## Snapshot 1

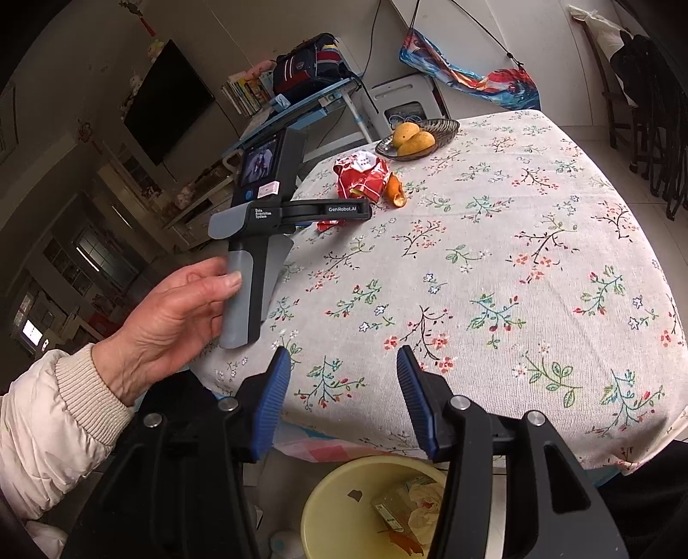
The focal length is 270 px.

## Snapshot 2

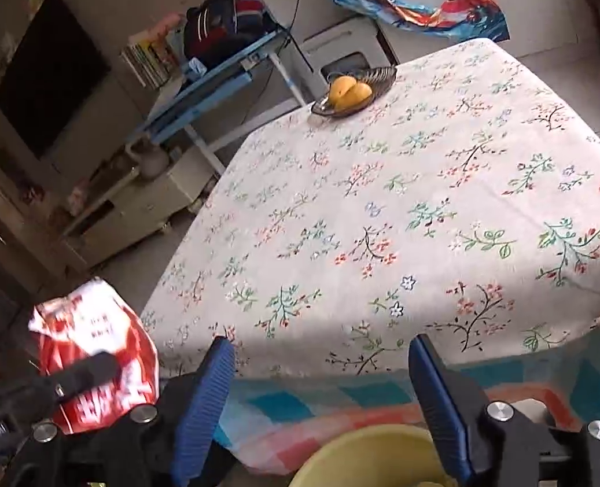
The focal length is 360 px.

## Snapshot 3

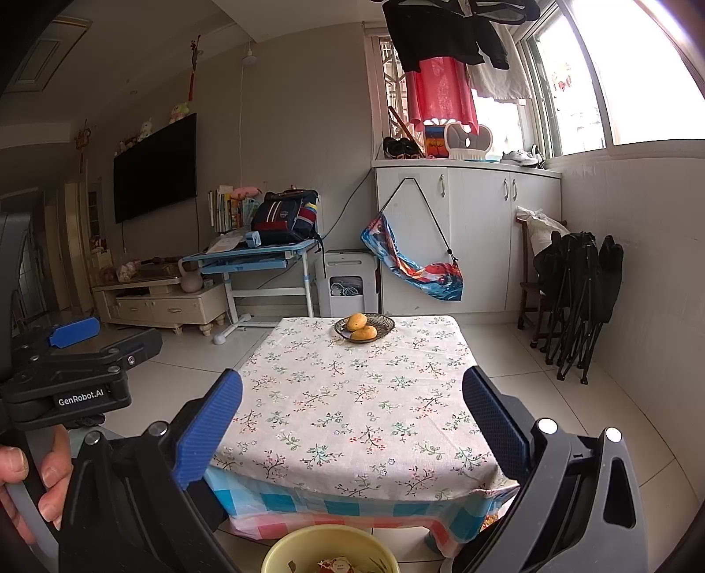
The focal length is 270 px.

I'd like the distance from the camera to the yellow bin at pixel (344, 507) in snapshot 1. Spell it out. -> Three hundred thirteen millimetres.
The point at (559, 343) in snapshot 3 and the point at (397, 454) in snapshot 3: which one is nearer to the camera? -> The point at (397, 454) in snapshot 3.
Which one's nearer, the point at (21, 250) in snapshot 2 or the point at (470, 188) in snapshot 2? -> The point at (470, 188) in snapshot 2.
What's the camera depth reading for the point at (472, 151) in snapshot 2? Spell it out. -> Two hundred seventy millimetres.
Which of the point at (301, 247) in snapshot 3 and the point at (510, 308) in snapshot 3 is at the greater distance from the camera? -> The point at (510, 308) in snapshot 3.
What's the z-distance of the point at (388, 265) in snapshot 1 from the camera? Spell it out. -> Two hundred thirty-eight millimetres.
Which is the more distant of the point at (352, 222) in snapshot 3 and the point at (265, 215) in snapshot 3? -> The point at (352, 222) in snapshot 3.
